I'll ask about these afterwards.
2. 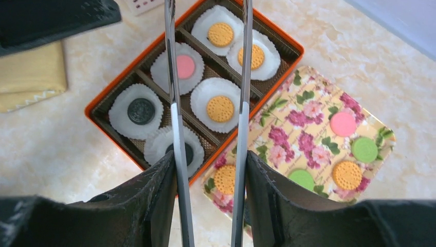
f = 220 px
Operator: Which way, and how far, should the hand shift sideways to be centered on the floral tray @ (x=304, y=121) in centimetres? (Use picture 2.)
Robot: 15.7 to the right
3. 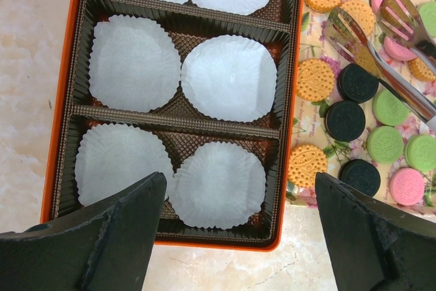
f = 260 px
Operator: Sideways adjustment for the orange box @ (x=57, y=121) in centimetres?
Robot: 15.0 to the left
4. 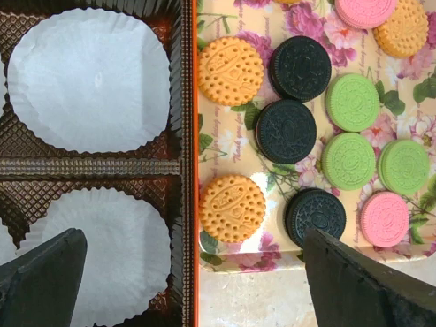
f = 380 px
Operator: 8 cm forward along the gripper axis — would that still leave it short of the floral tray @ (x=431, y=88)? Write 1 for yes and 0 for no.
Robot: 1
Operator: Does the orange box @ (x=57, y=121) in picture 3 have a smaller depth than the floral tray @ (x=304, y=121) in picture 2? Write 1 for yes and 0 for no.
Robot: 1
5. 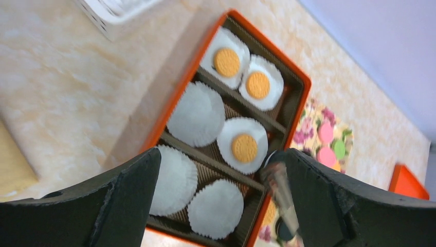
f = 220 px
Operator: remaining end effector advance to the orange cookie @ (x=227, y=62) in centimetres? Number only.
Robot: 23.3
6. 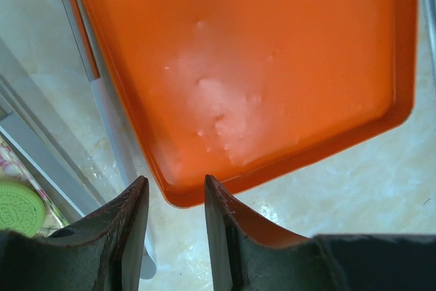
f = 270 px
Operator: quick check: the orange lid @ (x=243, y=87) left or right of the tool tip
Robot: right
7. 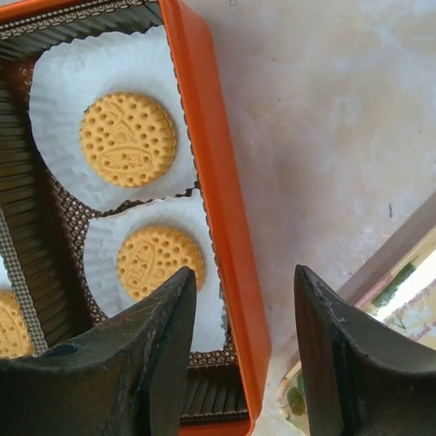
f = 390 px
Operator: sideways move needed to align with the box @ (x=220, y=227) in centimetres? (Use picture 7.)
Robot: 1.0 to the left
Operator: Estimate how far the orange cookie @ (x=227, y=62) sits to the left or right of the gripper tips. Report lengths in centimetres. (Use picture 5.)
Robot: 0.8 to the right
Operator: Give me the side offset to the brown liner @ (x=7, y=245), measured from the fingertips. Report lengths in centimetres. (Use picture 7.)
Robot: 11.6 to the left
